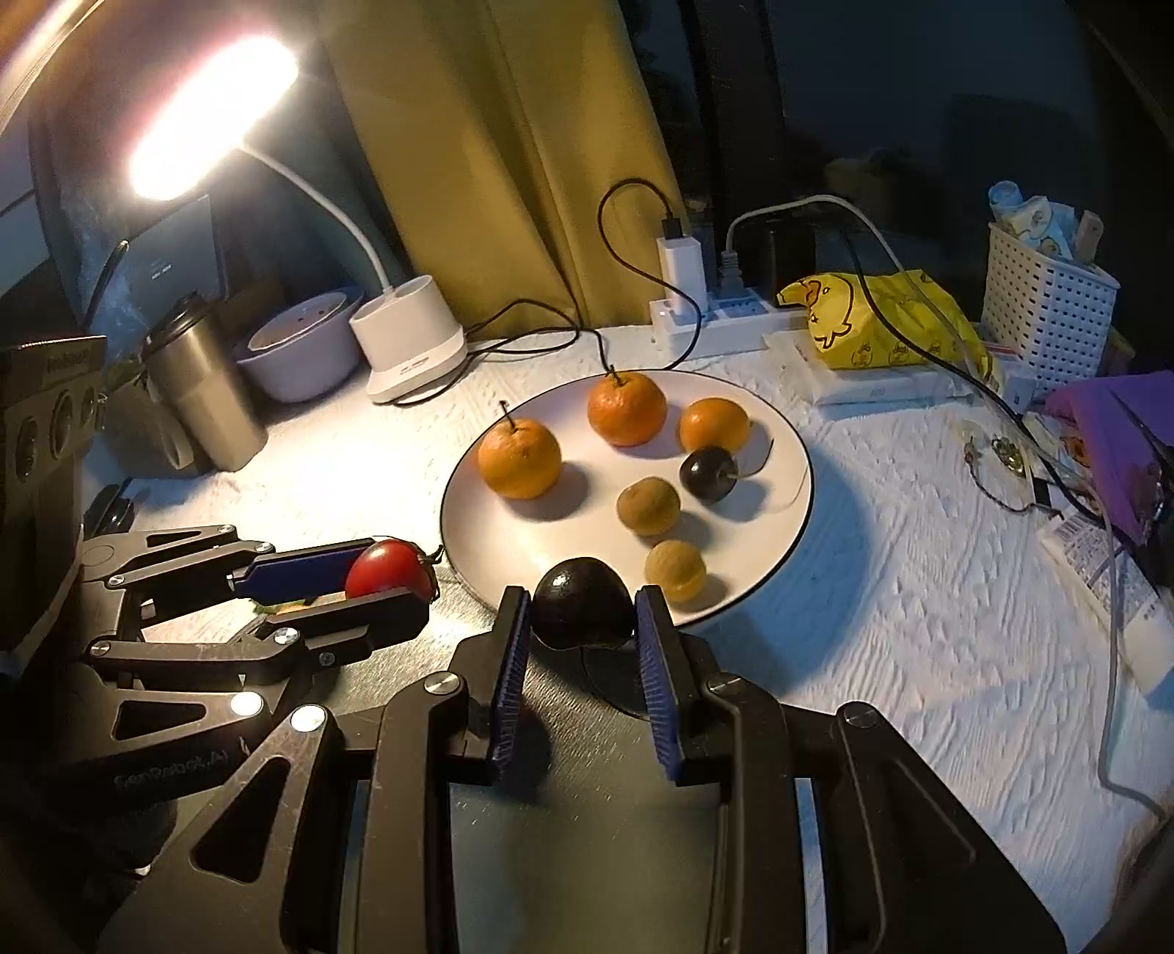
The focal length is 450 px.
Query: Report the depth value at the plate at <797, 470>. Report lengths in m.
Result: 0.195 metres
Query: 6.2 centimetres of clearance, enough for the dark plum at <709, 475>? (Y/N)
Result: Y
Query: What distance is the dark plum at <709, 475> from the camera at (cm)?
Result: 20.3 centimetres
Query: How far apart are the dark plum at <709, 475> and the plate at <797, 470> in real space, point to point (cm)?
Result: 4.3 centimetres
